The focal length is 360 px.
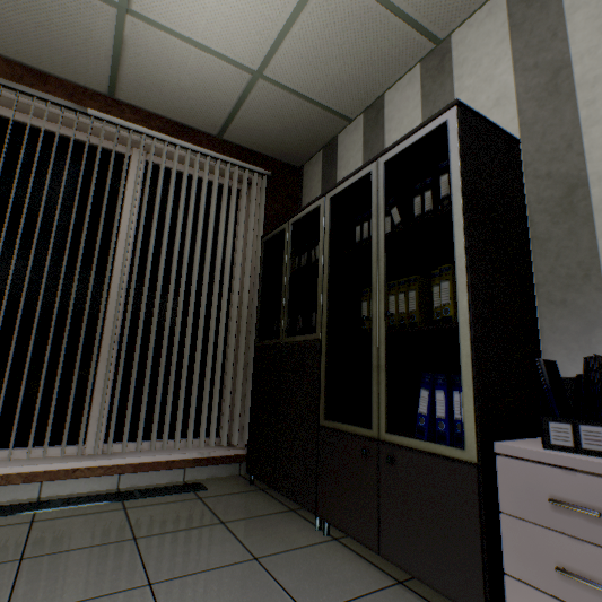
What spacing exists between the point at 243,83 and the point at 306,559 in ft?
11.1

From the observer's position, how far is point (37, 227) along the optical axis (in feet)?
8.97

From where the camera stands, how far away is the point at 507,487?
50.3 inches

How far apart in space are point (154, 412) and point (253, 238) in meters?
1.91

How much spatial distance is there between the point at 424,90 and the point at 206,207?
90.5 inches

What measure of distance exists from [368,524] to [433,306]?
1148mm

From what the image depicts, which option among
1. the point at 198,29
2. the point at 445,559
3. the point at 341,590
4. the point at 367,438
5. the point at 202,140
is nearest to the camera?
the point at 445,559

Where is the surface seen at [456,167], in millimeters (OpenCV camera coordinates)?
(715, -613, 1637)

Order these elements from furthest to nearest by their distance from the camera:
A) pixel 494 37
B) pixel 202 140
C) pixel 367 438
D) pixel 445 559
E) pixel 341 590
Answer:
pixel 202 140 → pixel 494 37 → pixel 367 438 → pixel 341 590 → pixel 445 559

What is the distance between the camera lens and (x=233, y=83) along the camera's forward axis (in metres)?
3.02

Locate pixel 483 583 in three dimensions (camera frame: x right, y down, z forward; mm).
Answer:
(655, 1008, 1303)

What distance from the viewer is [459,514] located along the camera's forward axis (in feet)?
4.63

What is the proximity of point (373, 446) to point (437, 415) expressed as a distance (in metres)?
0.36

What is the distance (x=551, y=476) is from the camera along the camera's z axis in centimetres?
117

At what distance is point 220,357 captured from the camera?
3298 millimetres

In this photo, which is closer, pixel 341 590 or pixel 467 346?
pixel 467 346

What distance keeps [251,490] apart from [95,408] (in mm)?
1425

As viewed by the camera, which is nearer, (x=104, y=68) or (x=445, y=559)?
(x=445, y=559)

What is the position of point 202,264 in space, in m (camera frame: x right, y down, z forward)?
(-1.00, -0.37, 3.68)

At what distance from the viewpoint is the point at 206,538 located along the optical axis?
2.06 meters

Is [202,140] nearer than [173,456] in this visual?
No

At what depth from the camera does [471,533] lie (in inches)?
53.6

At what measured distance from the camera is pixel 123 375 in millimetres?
3173
